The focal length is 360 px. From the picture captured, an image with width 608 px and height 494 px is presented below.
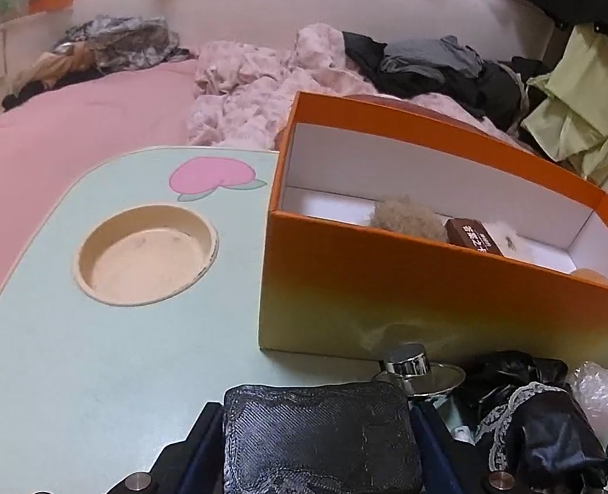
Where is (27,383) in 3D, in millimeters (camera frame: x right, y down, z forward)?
(-118, 50, 112)

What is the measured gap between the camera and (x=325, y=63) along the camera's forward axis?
2.685 feet

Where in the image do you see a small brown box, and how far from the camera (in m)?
(473, 235), 0.157 m

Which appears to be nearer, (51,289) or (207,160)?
(51,289)

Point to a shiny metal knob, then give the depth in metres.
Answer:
(410, 367), 0.129 metres

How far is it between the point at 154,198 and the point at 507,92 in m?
1.120

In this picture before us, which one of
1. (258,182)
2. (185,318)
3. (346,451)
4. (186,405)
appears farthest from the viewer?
(258,182)

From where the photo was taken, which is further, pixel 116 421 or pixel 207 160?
pixel 207 160

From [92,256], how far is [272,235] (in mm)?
132

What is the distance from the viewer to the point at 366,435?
9.6cm

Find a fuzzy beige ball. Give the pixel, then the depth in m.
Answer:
(407, 218), 0.163 m

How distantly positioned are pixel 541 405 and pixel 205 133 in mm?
498

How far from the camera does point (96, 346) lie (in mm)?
132

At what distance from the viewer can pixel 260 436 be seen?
0.095m

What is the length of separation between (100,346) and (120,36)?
1.227 metres

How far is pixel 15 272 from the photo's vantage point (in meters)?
0.154

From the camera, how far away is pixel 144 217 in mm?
204

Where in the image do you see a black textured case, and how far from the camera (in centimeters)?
(319,449), 9.2 centimeters

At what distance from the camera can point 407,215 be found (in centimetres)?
16.4

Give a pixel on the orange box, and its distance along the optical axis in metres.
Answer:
(437, 305), 0.116 metres

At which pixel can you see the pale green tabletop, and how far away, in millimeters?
[43,387], 113 millimeters

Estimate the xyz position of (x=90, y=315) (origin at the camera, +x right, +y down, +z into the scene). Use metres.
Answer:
(-0.098, 0.027, 0.143)

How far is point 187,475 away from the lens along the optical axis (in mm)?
75
